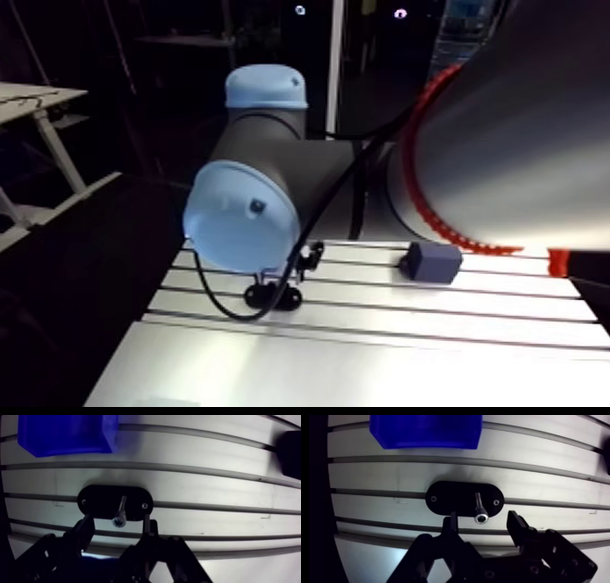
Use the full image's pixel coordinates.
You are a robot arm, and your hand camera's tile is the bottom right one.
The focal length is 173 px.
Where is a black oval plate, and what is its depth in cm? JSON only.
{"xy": [452, 498], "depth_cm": 21.7}
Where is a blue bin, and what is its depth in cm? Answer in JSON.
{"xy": [426, 431], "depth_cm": 20.1}
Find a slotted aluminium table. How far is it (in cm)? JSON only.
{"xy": [376, 473], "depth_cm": 22.3}
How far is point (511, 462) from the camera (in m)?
0.222
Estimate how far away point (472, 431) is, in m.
0.149
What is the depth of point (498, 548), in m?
0.253
